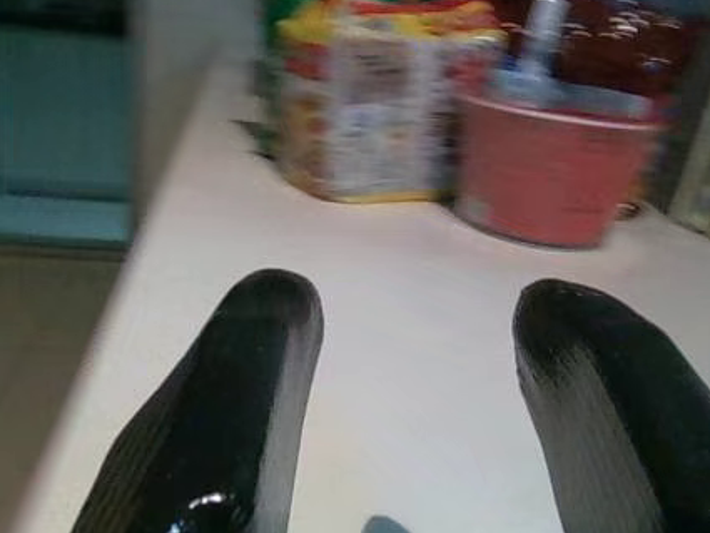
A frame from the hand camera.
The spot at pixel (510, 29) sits 50 cm from the camera.
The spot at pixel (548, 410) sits 9 cm from the camera.
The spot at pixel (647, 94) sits 48 cm from the camera.
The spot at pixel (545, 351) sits 9 cm from the camera.
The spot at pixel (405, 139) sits 47 cm from the camera.
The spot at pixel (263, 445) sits 6 cm from the camera.
